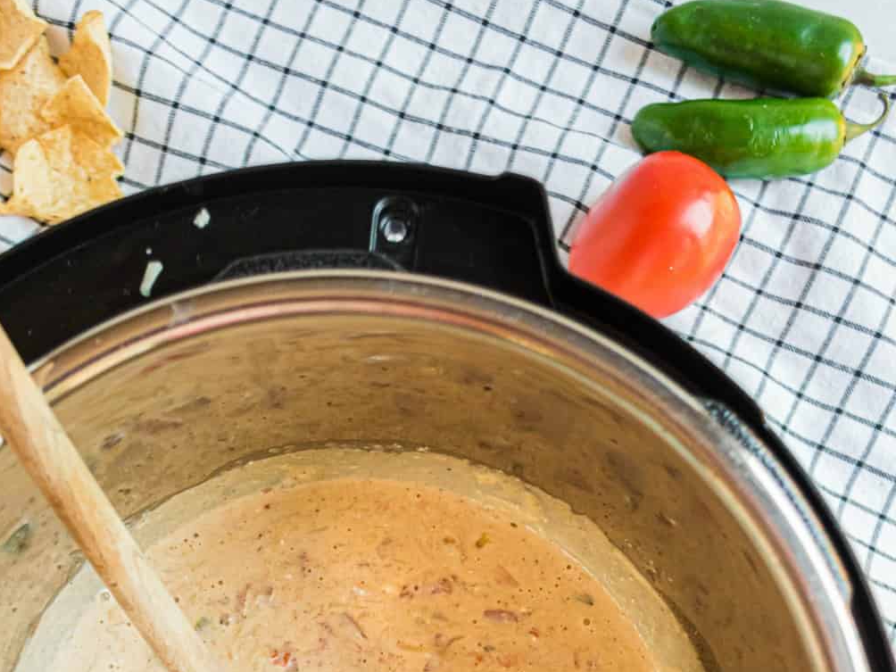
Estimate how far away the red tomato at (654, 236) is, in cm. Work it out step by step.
Endpoints: (697, 159), (622, 301)
Real span ≈ 4.7 cm
Span in pixels = √((697 − 622)² + (301 − 159)²) = 161 px
Focal length ≈ 2820 px
Depth = focal length × real span ÷ span in pixels = 2820 × 4.7 ÷ 161 = 82.3 cm
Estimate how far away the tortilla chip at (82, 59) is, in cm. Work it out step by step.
Endpoints: (101, 14), (101, 104)
Real span ≈ 2.7 cm
Span in pixels = 104 − 14 = 90 px
Depth = focal length × real span ÷ span in pixels = 2820 × 2.7 ÷ 90 = 84.6 cm
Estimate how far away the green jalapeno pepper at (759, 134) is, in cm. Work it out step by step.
Endpoints: (629, 126), (886, 118)
Real span ≈ 7.7 cm
Span in pixels = √((886 − 629)² + (126 − 118)²) = 257 px
Depth = focal length × real span ÷ span in pixels = 2820 × 7.7 ÷ 257 = 84.5 cm
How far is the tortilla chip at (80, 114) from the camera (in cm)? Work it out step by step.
Endpoints: (66, 79), (116, 140)
Real span ≈ 2.3 cm
Span in pixels = √((116 − 66)² + (140 − 79)²) = 79 px
Depth = focal length × real span ÷ span in pixels = 2820 × 2.3 ÷ 79 = 82.1 cm
